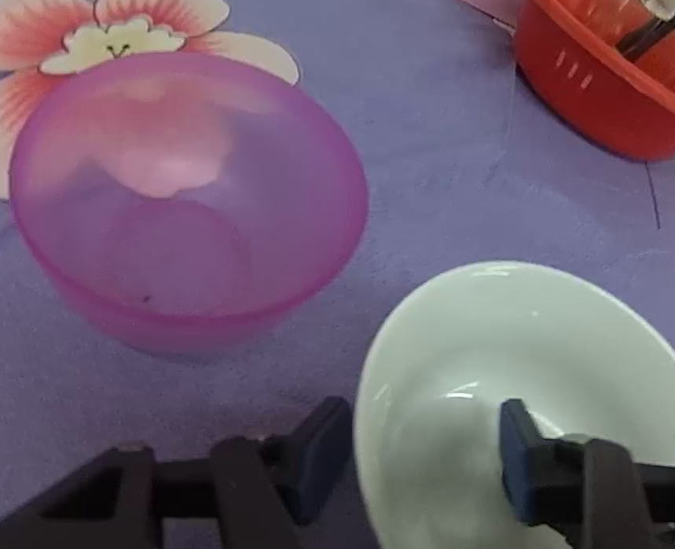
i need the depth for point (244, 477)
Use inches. 3.5 in
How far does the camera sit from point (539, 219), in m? 0.257 m
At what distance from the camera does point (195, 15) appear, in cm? 26.7 cm
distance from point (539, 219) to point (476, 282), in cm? 12.4 cm
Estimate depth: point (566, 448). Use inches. 4.0 in
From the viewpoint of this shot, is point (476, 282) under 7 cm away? nope
